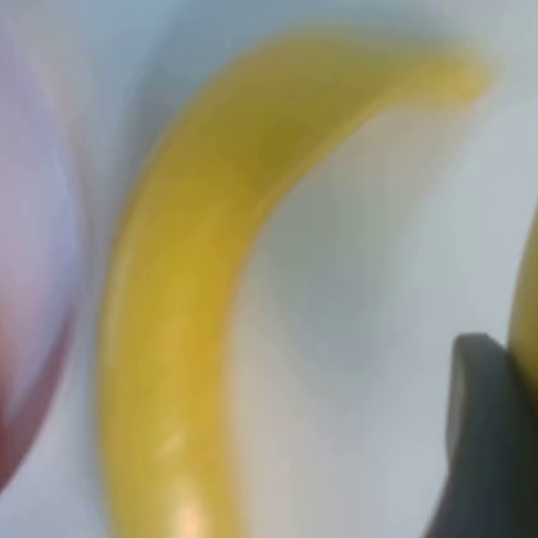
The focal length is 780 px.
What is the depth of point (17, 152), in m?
0.233
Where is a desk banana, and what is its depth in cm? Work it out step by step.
Location: (193, 313)
Edges: (111, 510), (361, 39)
Size in pixels = √((361 - 111)² + (510 - 39)²) = 533 px
Actual size ≈ 14.3 cm
Distance = focal length · actual size / size in pixels = 780 · 14.3 / 533 = 20.9 cm
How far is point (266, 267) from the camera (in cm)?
23.1
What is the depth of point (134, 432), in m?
0.202
